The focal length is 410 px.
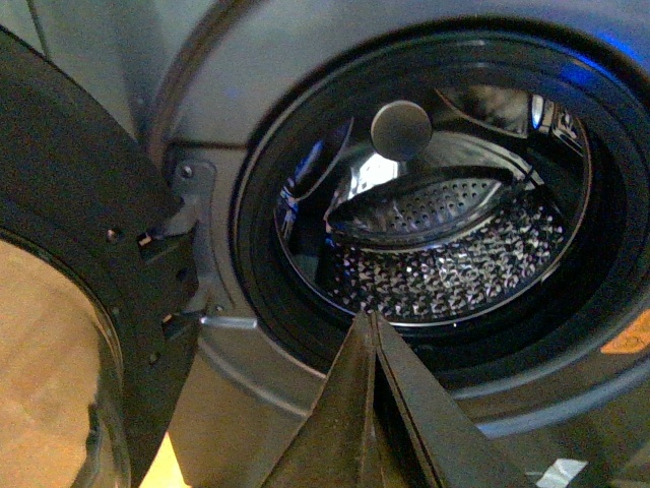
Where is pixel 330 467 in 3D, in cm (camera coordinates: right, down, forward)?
(0.1, 3.1, 5.7)

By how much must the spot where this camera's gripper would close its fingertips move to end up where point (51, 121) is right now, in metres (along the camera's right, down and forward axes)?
(-0.147, -0.083, 0.099)

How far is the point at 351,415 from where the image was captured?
0.216 ft

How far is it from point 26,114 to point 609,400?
1.787ft

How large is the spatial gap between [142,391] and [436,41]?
0.323 meters

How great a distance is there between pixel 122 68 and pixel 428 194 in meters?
0.626

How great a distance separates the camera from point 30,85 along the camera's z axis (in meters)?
0.192

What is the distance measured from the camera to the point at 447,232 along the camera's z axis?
2.658 ft

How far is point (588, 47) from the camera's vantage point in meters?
0.250

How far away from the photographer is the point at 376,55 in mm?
255

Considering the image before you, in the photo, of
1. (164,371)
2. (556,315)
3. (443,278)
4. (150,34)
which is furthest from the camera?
(443,278)

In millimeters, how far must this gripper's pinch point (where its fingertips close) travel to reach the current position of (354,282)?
669

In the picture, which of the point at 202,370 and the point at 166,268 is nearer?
the point at 166,268

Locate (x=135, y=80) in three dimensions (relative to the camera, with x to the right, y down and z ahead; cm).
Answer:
(-12.7, -11.3, 27.0)

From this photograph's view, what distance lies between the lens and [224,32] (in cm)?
24.5

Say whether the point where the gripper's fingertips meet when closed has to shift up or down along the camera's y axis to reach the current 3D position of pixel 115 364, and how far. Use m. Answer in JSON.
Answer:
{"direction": "down", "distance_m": 0.056}

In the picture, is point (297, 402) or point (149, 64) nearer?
point (149, 64)

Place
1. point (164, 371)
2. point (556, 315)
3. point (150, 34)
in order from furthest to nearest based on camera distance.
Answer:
point (556, 315)
point (164, 371)
point (150, 34)

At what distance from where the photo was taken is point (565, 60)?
25.4cm

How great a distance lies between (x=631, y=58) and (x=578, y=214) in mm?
182

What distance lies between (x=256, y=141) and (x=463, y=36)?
0.152m

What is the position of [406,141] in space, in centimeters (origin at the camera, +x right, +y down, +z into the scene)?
(14.6, -19.1, 71.7)

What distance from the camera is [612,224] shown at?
34.8cm

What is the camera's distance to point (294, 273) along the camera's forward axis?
0.453m

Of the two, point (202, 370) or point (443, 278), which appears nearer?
point (202, 370)

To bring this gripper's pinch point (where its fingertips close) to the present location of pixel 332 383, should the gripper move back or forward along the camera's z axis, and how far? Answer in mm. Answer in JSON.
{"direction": "back", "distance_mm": 29}

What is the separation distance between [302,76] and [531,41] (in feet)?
0.474
